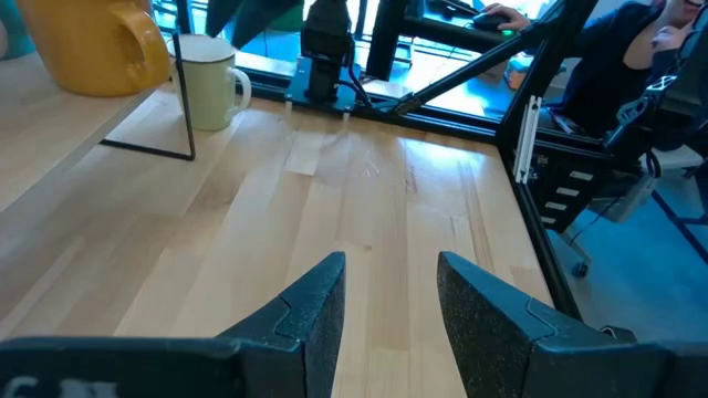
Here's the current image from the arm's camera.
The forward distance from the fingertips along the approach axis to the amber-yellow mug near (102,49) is 24cm.
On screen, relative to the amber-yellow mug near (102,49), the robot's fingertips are lower.
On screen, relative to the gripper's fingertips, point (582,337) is lower.
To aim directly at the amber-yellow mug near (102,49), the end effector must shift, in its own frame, up.
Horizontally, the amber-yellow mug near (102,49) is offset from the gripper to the left.
